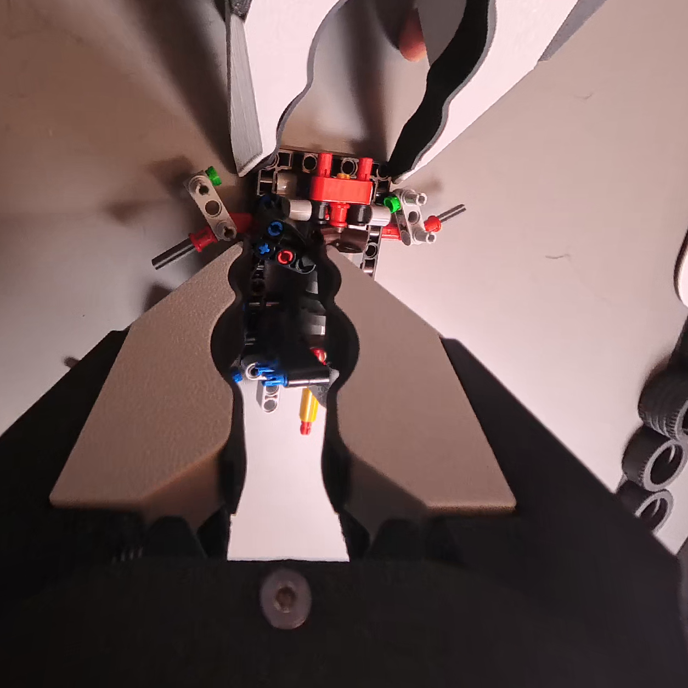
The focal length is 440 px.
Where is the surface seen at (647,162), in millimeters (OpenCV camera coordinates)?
(156, -97, 242)

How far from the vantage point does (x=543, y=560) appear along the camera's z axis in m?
0.065

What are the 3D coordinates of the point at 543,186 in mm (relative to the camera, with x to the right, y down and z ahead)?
(95, -78, 220)

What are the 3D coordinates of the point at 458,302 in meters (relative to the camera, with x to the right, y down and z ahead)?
(0.055, -0.023, 0.226)

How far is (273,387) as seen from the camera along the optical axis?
17.8 centimetres

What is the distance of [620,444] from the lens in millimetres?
332

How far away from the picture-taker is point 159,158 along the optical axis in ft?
0.467

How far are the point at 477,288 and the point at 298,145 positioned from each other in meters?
0.116

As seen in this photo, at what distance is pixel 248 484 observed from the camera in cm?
21.5

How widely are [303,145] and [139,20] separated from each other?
6.9 cm

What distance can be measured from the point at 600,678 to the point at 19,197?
173 millimetres

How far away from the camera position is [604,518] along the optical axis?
7.0 centimetres

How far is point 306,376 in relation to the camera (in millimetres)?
155

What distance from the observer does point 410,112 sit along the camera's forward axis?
17.6 cm

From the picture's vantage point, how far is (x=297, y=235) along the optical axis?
5.87 inches
